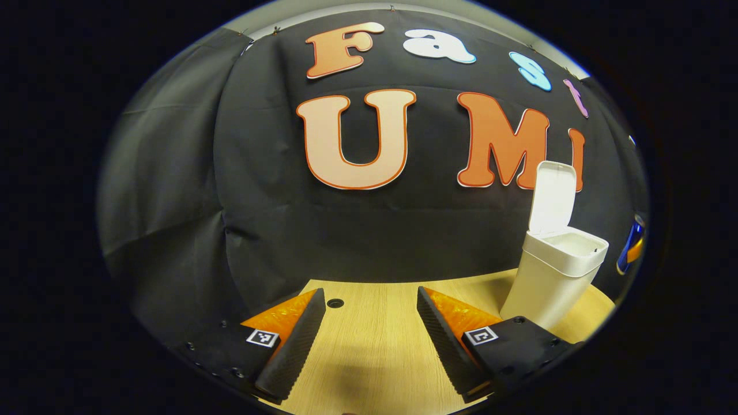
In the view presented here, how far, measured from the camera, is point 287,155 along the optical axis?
1.656ft

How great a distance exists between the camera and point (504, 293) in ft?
1.575

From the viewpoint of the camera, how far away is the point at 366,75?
37.6 cm

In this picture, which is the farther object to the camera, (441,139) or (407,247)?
(407,247)

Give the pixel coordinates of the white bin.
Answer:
(556, 277)

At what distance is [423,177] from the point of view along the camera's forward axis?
46.6 centimetres

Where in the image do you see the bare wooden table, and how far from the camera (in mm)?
(375, 323), 464 mm

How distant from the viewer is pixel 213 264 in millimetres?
385

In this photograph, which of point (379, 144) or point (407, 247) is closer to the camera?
point (379, 144)

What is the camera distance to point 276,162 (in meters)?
0.495

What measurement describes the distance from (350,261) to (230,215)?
1.402 ft

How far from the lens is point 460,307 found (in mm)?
99

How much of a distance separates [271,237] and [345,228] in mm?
240

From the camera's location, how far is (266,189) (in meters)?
0.493

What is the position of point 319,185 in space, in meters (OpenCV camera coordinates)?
(-0.140, -0.086, 0.515)

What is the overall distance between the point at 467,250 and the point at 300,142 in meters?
0.655

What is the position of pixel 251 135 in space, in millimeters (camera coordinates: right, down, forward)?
(-346, -258, 427)

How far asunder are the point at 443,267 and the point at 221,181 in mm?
783

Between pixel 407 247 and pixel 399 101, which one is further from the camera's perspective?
pixel 407 247

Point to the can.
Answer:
[633, 245]
